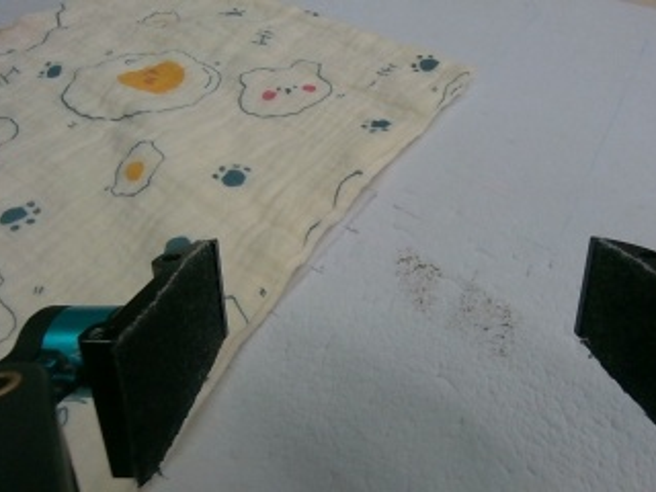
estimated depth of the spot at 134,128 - 23.4 cm
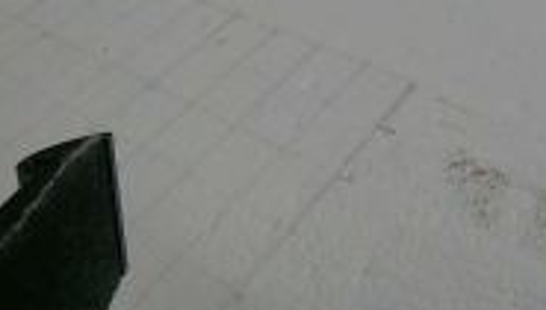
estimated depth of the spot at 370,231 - 17.6 cm
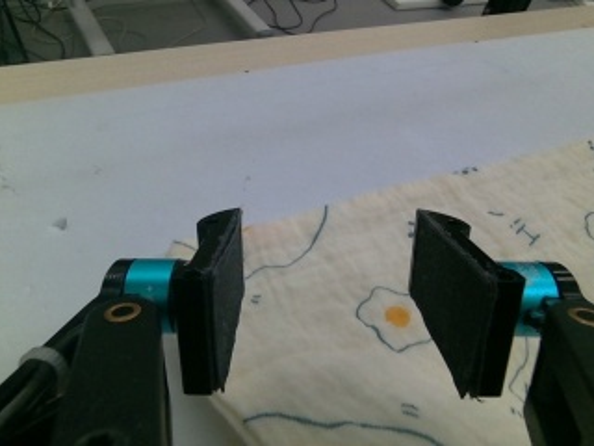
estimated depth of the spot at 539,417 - 7.1 cm
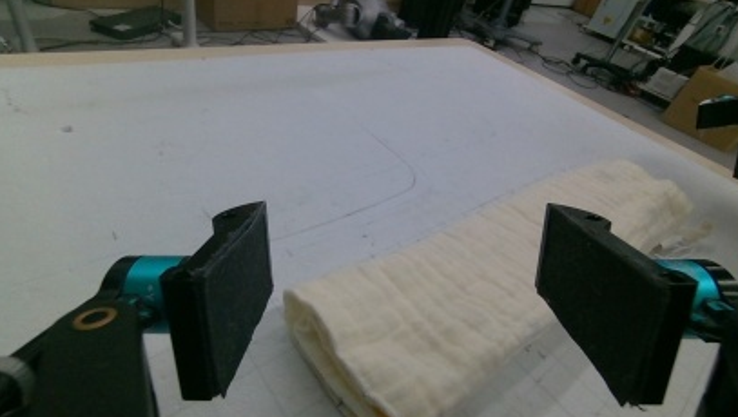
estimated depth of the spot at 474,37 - 318.2 cm
